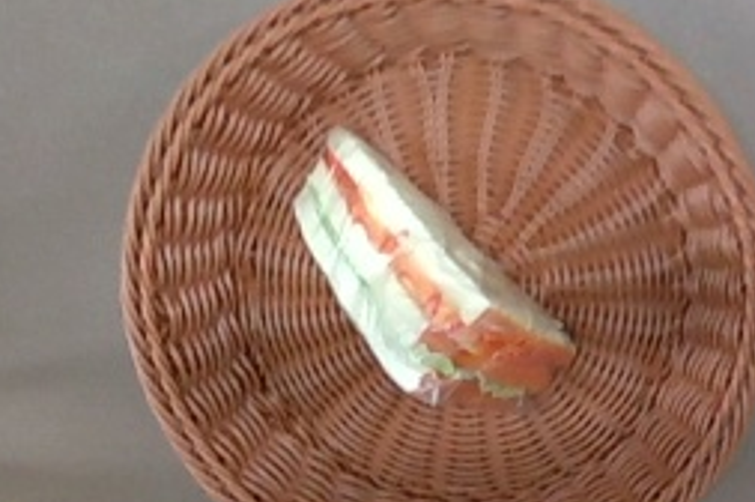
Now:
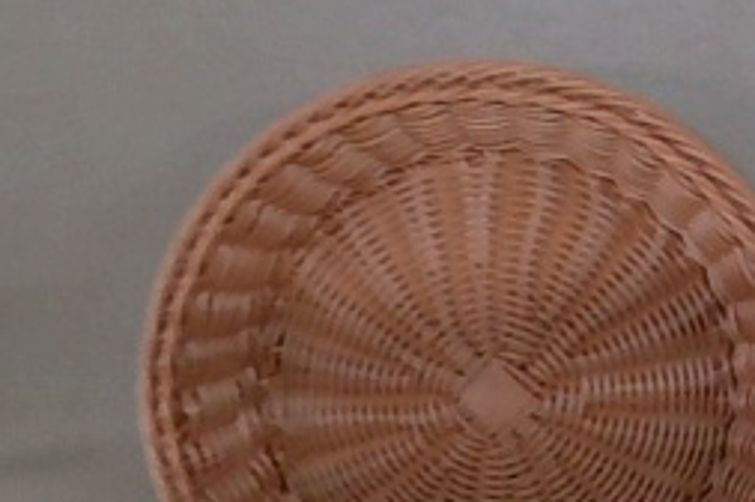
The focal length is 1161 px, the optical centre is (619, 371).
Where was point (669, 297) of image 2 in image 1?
[622, 187]
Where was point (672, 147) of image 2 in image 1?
[615, 37]
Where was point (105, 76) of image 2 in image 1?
out of view
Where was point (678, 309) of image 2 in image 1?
[631, 199]
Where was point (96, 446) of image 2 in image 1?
[85, 358]
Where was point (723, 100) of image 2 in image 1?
out of view
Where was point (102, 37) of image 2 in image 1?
out of view
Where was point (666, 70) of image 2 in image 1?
out of view
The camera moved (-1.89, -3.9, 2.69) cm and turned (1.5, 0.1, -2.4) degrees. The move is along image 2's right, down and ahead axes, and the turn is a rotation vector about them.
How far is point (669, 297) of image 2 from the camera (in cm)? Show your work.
Match in image 1: (622, 187)
Lens distortion: small
With the camera's turn undone = (622, 187) rotated by (-1.5, -0.1, 2.4) degrees = (627, 218)
Disparity in y = 218 - 297 = -79 px
Pixels from centre = 218 - 371 = -153 px
Depth = (focal length * move down - pixels from centre * move ahead) / disparity = (1161 * (-3.9) - (-153) * 2.69) / (-79) = (-4527.9 - (-411.57)) / (-79) = -4116.33 / (-79) = 52.1 cm
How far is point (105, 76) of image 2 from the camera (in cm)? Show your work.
Match in image 1: out of view, so can't triangulate
Estimated depth ≈ 51.4 cm
